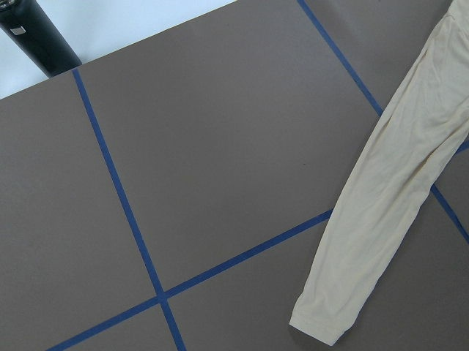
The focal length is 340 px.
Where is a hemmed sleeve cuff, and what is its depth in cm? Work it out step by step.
Position in the image: (326, 334)
Opposite edges: (290, 321), (337, 338)
Size in the image = sqrt((337 - 290)^2 + (338 - 321)^2) = 50 px
True size: about 6.0 cm
Depth = focal length * true size / size in the image = 340 * 6.0 / 50 = 40.8 cm
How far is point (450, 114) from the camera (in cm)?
51.2
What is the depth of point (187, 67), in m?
0.562
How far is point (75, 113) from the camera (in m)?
0.544
